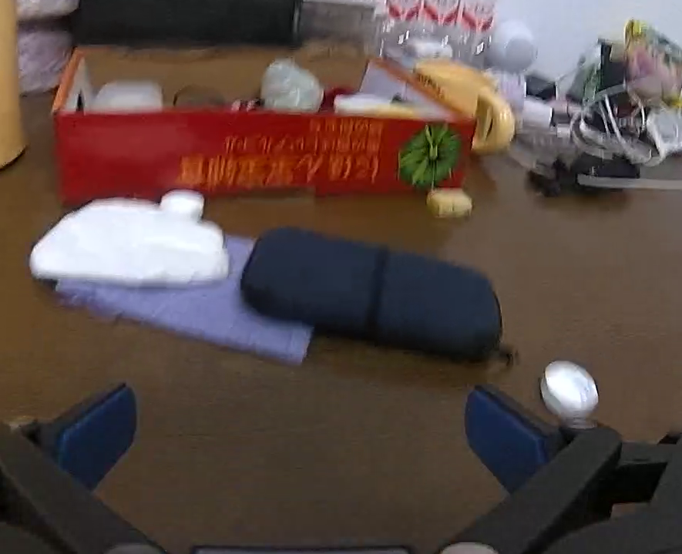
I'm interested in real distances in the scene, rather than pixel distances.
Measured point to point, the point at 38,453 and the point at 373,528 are 15.2 cm apart.
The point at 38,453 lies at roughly 8.1 cm from the camera.
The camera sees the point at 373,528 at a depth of 20.3 cm.
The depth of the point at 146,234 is 31.6 cm.
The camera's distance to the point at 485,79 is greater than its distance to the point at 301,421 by 34.7 cm.
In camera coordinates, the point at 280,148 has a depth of 39.7 cm.
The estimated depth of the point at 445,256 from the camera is 38.8 cm.
